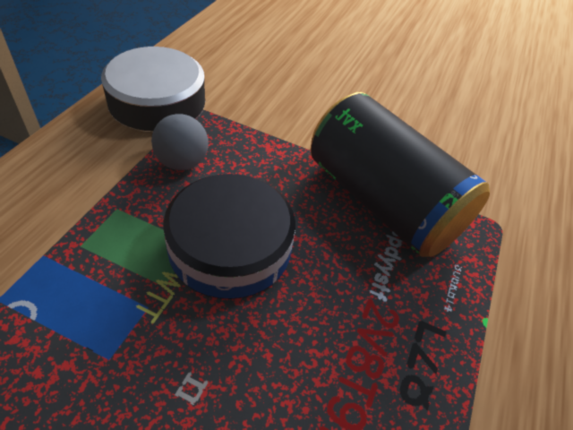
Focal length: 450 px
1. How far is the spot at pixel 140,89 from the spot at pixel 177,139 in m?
~0.07 meters
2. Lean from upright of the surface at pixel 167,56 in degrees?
~90°
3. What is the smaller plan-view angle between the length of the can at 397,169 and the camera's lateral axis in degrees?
~51°
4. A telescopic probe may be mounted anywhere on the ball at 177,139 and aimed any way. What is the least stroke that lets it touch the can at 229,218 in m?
~0.03 meters
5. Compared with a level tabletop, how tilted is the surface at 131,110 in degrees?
~90°
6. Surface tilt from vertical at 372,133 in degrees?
~64°
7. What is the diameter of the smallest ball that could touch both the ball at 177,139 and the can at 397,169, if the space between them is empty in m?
~0.08 meters
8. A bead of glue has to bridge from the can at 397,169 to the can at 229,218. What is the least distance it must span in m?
~0.05 meters
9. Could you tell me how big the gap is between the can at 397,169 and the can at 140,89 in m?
~0.11 meters
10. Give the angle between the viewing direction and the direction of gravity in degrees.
~40°
